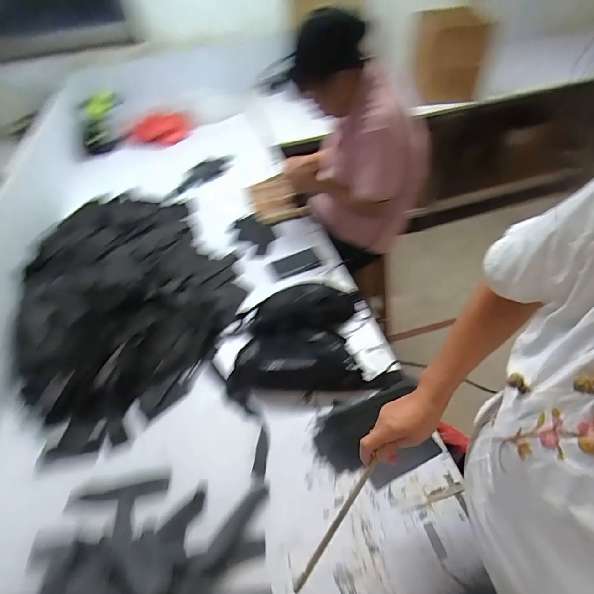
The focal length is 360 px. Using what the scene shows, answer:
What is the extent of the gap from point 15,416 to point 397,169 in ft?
3.854

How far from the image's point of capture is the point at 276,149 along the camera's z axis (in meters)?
1.769

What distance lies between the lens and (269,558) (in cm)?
57.4

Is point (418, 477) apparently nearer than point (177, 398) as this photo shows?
Yes

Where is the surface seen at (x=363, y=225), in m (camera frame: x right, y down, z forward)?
(0.220, -0.237, 1.205)

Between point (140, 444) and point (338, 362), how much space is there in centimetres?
44.6

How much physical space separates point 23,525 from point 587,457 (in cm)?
84.5

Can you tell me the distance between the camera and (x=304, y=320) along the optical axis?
0.885 m

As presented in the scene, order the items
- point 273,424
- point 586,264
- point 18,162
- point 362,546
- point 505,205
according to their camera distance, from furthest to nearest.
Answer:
1. point 505,205
2. point 18,162
3. point 273,424
4. point 362,546
5. point 586,264

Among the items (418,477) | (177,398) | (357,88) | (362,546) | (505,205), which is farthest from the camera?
(505,205)

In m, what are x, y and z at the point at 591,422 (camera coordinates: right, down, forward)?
(0.187, 0.080, 0.231)

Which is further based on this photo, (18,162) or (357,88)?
(18,162)

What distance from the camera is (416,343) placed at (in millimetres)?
1738

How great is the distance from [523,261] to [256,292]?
2.502ft

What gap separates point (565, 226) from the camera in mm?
286

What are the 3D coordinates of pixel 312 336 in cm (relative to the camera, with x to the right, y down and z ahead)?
(3.7, 9.6, 86.7)

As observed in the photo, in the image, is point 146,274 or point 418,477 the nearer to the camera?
point 418,477

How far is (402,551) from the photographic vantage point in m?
0.571

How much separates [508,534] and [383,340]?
1.941 feet

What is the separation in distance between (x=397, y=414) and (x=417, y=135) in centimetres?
96.9

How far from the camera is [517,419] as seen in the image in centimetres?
27.6

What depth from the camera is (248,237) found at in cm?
118.9

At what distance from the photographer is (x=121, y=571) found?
506 millimetres
